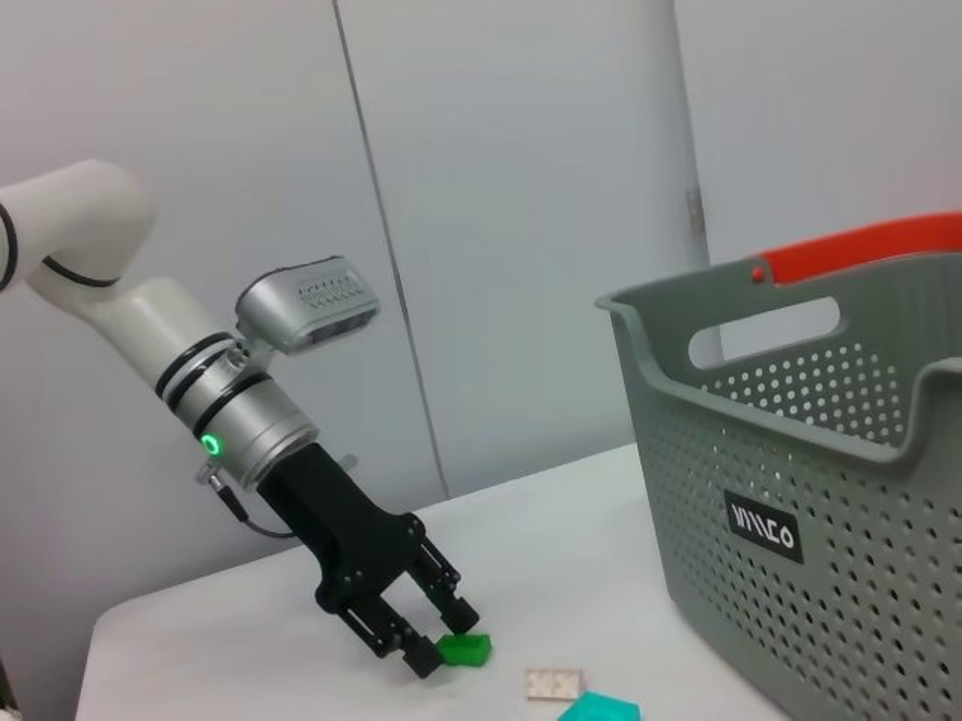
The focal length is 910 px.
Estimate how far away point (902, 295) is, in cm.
59.8
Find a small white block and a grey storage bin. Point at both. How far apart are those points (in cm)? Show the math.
Small white block: at (549, 684), depth ≈ 52.1 cm
Grey storage bin: at (803, 461), depth ≈ 36.3 cm
Gap in the image plane ≈ 17.0 cm
Depth gap = 52.1 - 36.3 = 15.8 cm
Distance = √(gap in the image plane² + depth gap²) = √(17.0² + 15.8²) = 23.2 cm
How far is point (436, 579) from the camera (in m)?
0.561
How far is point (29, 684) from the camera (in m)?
0.802
